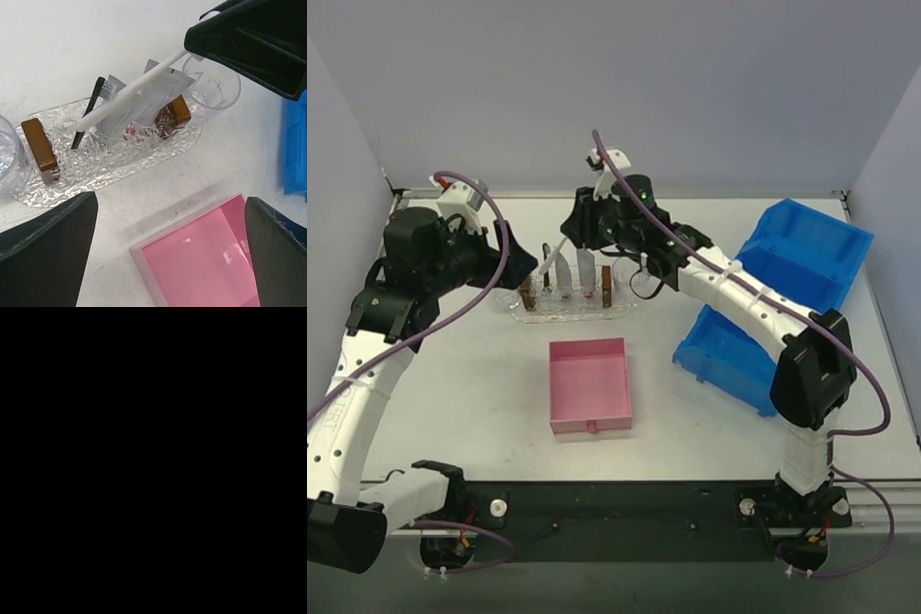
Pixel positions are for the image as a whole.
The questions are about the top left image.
The camera depth at the surface at (171, 262) is 43.2 centimeters.
In camera coordinates, the surface at (76, 237) has a depth of 12.6 centimeters.
The surface at (170, 295) appears at a camera distance of 41.9 centimeters.
The segment joining the surface at (171, 262) and the surface at (170, 295) has a length of 4.1 centimeters.
From where the picture was taken, the surface at (283, 154) is about 53.3 centimeters away.
